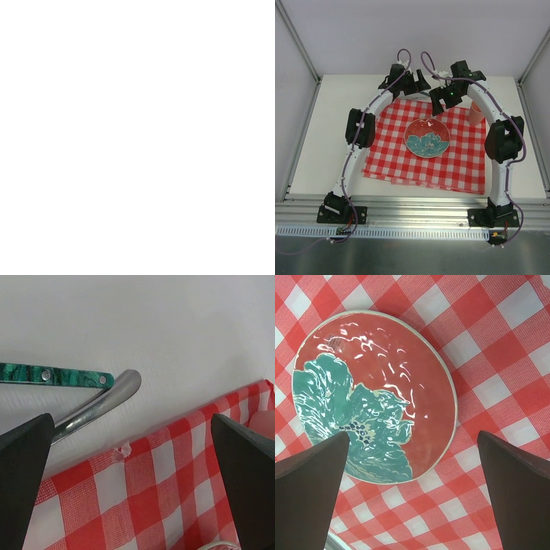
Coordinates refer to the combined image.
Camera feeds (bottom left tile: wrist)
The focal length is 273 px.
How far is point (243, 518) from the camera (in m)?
0.10
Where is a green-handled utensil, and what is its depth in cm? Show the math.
Position in the image: (22, 370)
Endpoints: (11, 383), (13, 363)
Size in the image = sqrt((13 - 11)**2 + (383 - 363)**2) = 20 px
Real size ~ 1.2 cm
Distance from the camera = focal length * real size / size in the image = 273 * 1.2 / 20 = 16.4 cm
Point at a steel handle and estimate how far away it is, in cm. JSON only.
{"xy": [97, 402], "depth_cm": 21.3}
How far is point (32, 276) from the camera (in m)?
0.19
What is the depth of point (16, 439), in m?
0.11
